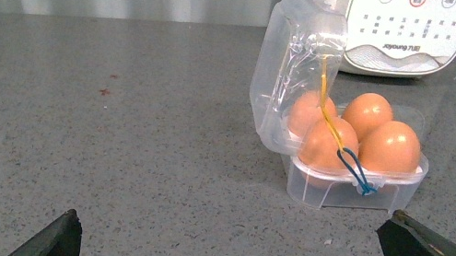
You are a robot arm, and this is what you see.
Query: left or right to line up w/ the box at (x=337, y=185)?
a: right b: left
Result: a
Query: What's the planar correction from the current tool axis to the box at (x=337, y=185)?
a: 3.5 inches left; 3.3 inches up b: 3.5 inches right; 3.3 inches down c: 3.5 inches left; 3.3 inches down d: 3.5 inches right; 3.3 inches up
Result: b
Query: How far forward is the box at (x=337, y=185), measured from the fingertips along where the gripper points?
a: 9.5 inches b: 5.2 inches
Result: b
